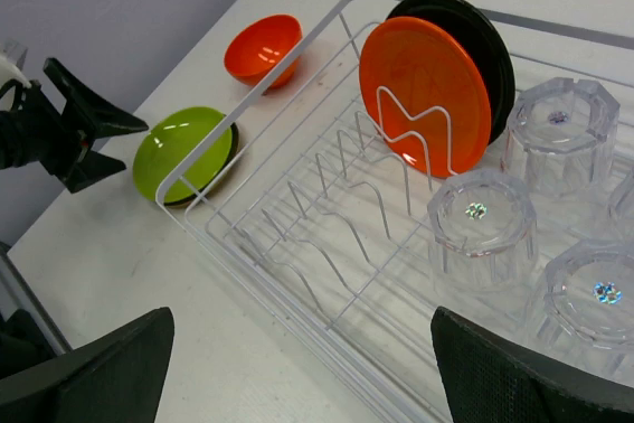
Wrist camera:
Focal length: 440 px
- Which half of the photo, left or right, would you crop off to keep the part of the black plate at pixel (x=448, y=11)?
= left
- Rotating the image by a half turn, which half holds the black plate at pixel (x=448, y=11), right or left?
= left
